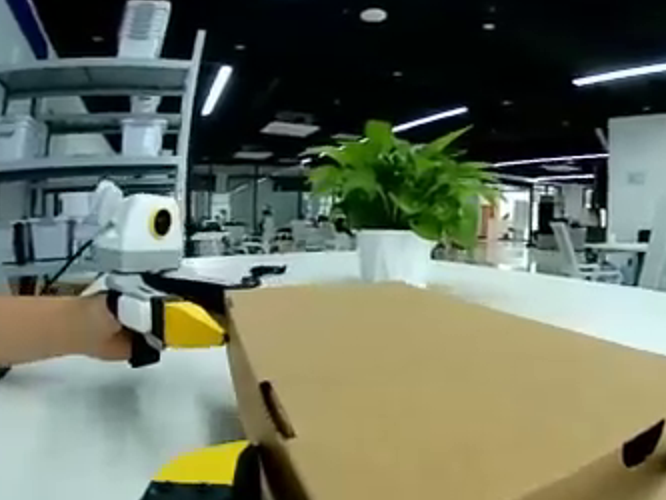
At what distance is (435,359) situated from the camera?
15.1 centimetres

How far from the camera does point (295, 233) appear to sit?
598.0 cm

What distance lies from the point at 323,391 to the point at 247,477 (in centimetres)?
4.0

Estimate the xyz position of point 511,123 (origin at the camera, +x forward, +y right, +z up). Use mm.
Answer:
(4711, 2129, 1609)

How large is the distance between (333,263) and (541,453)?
52.61 inches

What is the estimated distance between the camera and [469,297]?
799 millimetres

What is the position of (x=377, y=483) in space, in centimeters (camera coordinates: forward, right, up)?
(7.6, 0.6, -4.7)

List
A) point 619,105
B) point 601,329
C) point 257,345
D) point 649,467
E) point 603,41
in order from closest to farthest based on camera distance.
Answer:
point 649,467 → point 257,345 → point 601,329 → point 603,41 → point 619,105

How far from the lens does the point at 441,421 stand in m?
0.102

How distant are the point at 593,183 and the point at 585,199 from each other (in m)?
0.236

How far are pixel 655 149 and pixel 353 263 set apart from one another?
4.489m

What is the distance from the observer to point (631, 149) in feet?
13.104

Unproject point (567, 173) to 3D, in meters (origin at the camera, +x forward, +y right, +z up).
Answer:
(4.656, 2.894, 1.013)

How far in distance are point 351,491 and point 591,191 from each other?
5.468 metres

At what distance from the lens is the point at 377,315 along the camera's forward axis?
234 mm

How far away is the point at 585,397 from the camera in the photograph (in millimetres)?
104

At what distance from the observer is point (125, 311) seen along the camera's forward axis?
0.279m

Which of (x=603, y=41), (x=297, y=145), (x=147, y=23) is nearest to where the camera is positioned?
(x=147, y=23)

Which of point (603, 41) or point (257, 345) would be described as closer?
point (257, 345)

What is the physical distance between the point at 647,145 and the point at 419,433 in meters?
5.354

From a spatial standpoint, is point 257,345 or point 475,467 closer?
point 475,467

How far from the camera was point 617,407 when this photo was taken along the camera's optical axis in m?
0.094

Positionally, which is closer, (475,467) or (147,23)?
(475,467)
